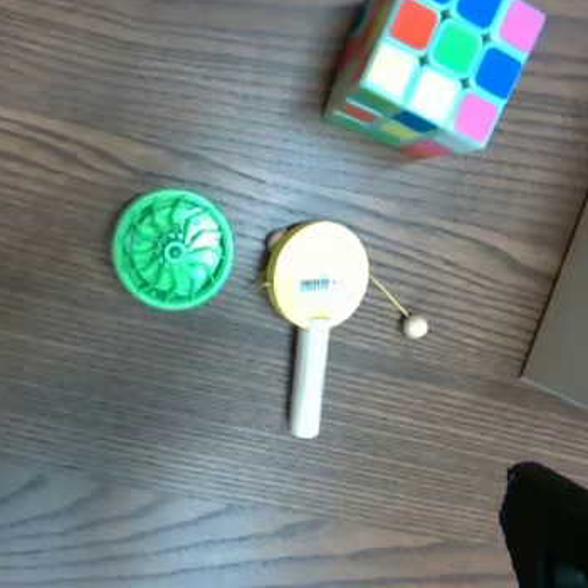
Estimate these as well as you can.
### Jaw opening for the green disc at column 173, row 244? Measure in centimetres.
approximately 5.0 cm

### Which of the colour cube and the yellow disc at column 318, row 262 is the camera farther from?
the yellow disc

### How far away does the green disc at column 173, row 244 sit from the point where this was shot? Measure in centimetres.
approximately 23.0 cm

